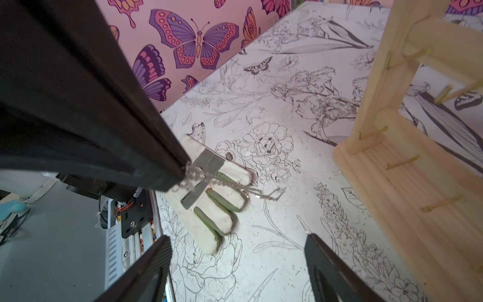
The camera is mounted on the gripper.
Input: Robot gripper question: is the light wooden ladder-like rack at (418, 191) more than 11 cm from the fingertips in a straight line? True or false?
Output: True
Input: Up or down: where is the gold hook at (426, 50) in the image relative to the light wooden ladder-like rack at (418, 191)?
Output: Up
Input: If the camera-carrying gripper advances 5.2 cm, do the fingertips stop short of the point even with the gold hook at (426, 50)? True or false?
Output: True
